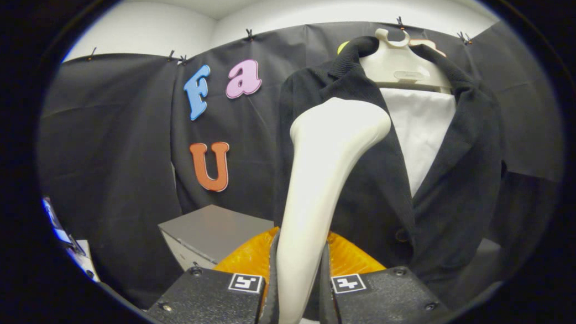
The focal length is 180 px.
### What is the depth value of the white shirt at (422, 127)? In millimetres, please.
roughly 176 millimetres

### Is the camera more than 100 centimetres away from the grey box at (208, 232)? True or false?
false

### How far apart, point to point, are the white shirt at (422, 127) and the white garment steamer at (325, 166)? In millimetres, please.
roughly 166 millimetres

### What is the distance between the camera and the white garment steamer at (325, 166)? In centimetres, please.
roughly 12 centimetres

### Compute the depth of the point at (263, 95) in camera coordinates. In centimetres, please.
roughly 73 centimetres

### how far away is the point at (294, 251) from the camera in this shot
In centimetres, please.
roughly 10 centimetres

